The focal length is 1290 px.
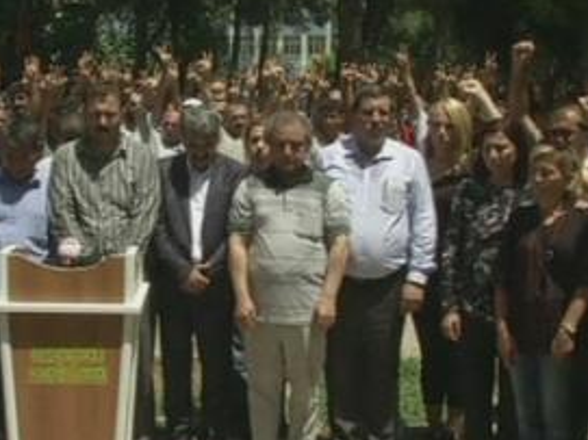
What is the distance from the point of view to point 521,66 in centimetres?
673

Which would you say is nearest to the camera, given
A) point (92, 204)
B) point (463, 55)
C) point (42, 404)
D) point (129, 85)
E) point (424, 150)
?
point (42, 404)

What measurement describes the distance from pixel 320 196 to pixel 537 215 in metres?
1.07

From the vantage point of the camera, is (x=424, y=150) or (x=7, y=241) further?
(x=424, y=150)

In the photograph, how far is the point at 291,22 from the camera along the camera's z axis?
3619cm

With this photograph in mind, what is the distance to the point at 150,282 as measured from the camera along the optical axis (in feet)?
22.5

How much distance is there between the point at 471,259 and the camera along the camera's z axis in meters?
6.53

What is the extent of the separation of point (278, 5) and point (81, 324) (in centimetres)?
2683

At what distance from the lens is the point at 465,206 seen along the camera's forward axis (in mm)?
6609

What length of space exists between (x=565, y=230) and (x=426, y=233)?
34.7 inches

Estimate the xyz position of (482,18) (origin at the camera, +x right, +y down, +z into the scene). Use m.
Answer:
(3.65, -3.92, 25.37)

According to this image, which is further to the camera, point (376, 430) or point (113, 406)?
point (376, 430)

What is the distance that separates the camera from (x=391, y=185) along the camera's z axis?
6.77 metres

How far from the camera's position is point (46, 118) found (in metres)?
7.93

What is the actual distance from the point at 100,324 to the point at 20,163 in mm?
1520

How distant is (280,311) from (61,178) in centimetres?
130

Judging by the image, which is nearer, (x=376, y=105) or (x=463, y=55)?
(x=376, y=105)

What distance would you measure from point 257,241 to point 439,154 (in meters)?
1.32

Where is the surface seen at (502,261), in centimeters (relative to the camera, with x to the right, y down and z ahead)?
(100, 20, 633)

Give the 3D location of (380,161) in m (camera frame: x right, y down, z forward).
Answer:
(0.45, -0.31, 6.80)

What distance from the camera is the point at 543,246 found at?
6140 millimetres

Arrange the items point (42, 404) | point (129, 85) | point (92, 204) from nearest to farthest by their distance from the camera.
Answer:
point (42, 404) → point (92, 204) → point (129, 85)

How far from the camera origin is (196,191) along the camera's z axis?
22.2 ft
